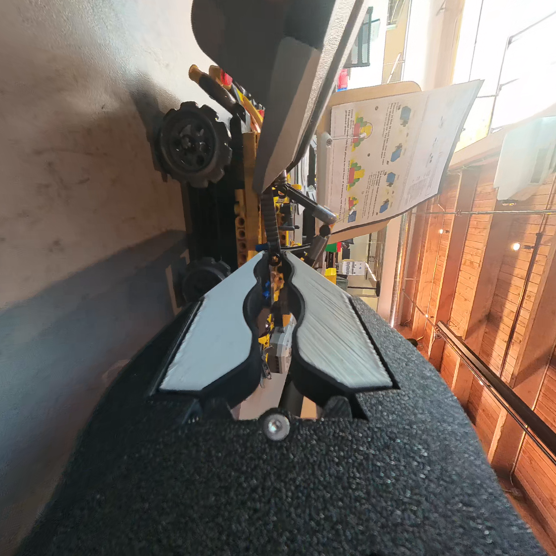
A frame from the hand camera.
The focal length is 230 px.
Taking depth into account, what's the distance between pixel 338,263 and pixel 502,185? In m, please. 2.56
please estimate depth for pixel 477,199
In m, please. 4.59
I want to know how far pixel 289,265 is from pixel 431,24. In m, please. 7.78
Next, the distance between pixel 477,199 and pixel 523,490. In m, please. 4.71
